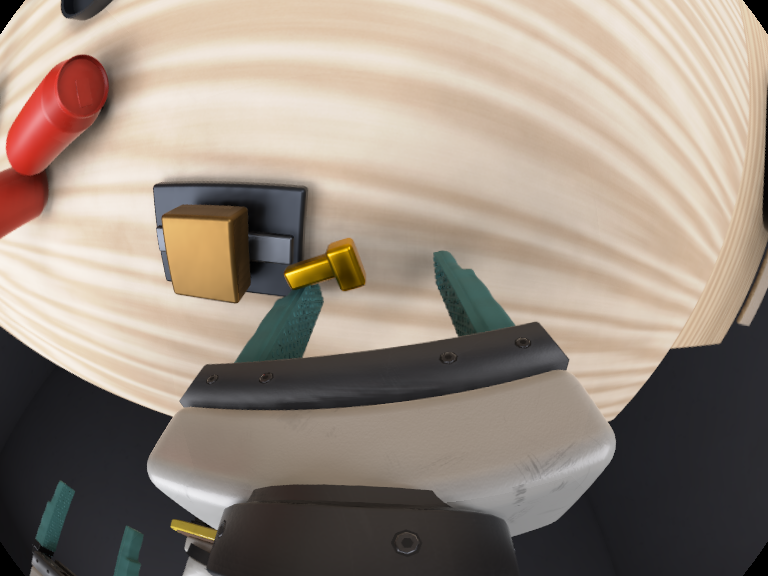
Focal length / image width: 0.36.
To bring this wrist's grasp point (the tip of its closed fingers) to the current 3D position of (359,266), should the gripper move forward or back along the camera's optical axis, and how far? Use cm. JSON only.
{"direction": "back", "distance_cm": 4.4}

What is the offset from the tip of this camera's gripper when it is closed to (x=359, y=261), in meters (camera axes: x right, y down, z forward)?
(-0.008, -0.007, -0.041)

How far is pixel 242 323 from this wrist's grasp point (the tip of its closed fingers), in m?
0.125

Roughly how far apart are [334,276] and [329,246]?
19mm

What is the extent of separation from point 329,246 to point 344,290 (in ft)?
0.081

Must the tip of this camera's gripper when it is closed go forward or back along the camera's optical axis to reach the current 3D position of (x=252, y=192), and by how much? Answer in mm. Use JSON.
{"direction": "back", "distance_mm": 34}

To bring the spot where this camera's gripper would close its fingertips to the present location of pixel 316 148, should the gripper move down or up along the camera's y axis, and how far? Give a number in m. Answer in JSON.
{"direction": "up", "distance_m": 0.079}

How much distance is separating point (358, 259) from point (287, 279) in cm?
4.3

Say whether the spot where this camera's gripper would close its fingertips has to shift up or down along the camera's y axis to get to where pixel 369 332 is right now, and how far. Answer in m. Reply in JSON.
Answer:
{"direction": "down", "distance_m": 0.043}

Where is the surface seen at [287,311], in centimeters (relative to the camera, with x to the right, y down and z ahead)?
(-4.9, 1.2, 13.4)

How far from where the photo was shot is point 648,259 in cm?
20.7

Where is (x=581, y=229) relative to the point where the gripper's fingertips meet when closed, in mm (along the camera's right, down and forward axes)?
(171, -42, 2)

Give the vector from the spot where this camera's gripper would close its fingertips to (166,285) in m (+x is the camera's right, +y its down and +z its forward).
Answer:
(-0.186, 0.005, 0.006)

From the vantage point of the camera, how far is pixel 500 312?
100mm

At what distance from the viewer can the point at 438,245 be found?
19.1 cm

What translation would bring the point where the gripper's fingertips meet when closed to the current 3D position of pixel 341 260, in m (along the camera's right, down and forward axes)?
(-0.016, -0.007, -0.048)

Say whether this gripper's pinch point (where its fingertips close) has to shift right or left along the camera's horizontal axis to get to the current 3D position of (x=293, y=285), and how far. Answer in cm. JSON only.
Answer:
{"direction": "left", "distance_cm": 4.6}

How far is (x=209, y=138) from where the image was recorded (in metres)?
0.140

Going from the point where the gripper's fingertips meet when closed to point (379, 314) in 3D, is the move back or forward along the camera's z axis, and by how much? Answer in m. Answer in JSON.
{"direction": "forward", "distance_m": 0.032}

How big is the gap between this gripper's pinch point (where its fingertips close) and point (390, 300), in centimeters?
3.2
